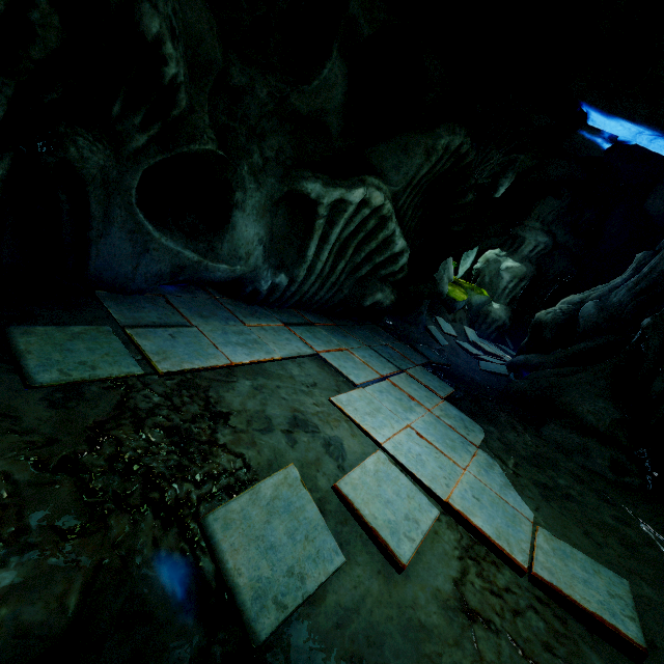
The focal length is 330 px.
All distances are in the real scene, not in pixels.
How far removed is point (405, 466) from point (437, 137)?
487 centimetres

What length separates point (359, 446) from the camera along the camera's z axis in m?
3.46

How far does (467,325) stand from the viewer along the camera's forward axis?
1313cm

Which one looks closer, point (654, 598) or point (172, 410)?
point (172, 410)

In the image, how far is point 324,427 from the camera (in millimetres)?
3451

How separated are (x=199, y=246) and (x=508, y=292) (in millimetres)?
13204

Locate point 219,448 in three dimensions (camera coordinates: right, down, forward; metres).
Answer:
(-0.88, 0.91, 2.60)

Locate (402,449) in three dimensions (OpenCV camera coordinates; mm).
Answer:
(779, 1310, 3693)

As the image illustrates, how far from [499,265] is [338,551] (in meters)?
14.2

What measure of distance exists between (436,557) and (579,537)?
198cm

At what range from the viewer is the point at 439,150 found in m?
5.23

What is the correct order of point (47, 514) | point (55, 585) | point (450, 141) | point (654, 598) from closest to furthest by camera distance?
point (55, 585) < point (47, 514) < point (654, 598) < point (450, 141)

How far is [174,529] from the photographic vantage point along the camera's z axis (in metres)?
2.07

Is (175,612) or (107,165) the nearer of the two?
(175,612)

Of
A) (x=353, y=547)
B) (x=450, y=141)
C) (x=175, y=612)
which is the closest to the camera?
(x=175, y=612)

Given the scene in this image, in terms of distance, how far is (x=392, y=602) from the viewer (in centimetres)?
236

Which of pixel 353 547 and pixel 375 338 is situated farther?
pixel 375 338

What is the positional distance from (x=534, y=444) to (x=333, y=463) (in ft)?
12.8

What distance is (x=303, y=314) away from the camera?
6.17 meters

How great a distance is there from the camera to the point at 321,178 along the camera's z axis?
4770 millimetres

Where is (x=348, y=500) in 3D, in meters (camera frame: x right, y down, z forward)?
(0.13, 1.40, 2.76)

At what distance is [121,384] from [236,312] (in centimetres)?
228

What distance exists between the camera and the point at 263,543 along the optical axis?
7.27 feet
